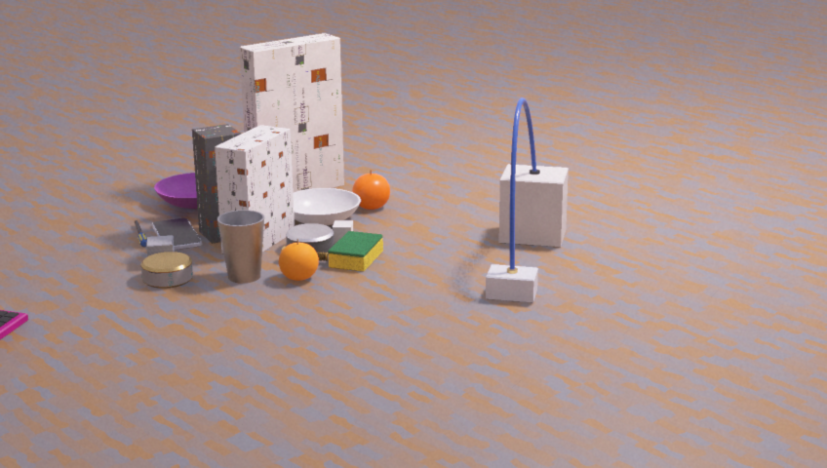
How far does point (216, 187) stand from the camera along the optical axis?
234.0cm

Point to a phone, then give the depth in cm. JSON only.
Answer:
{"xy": [178, 232], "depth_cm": 240.3}

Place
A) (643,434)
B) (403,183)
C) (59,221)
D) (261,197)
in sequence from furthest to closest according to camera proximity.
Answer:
(403,183), (59,221), (261,197), (643,434)

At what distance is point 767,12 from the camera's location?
429.1 cm

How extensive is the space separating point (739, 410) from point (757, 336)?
0.246 m

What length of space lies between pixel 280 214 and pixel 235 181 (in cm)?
13.9

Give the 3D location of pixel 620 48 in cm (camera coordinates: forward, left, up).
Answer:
(381.7, -60.6, 54.3)

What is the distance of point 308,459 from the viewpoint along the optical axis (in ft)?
5.446

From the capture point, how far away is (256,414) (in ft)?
5.810

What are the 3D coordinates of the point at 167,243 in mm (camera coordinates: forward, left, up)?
(2253, 425, -16)

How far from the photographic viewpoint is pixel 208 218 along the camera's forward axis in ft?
7.753

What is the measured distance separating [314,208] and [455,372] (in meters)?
0.731

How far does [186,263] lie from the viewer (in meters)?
2.191

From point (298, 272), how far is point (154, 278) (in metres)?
0.240

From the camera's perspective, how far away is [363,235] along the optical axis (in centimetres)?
231.3

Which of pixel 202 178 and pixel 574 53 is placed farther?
pixel 574 53

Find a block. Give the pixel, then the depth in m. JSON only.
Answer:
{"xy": [341, 229], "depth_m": 2.353}

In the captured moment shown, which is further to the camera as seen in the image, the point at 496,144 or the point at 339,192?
the point at 496,144

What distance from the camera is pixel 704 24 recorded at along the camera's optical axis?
411.3 cm
